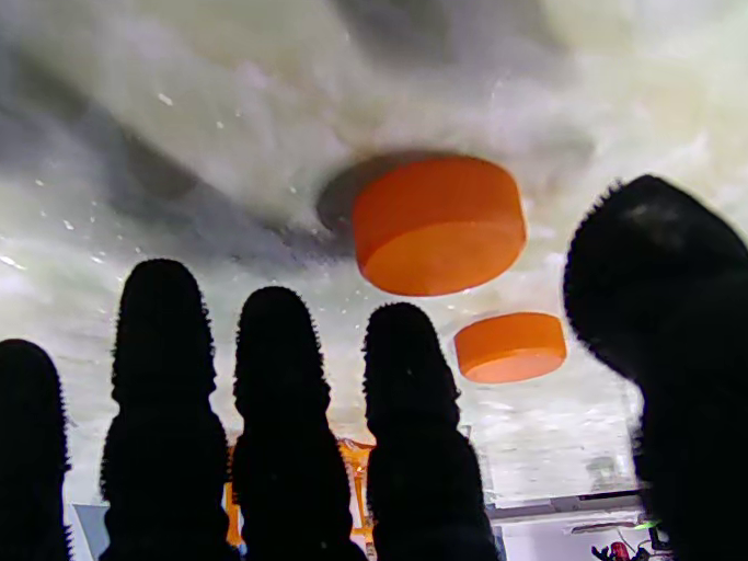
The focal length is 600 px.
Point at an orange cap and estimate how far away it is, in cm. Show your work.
Position in the image: (436, 215)
Edges: (355, 240), (521, 212)
Size in pixels = √((521 - 355)² + (240 - 212)²) = 168 px
Physical size ≈ 3.1 cm
Depth = focal length · physical size / size in pixels = 600 · 3.1 / 168 = 11.1 cm
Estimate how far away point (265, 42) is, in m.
0.083
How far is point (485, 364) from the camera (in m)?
0.188
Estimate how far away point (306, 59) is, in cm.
8.6
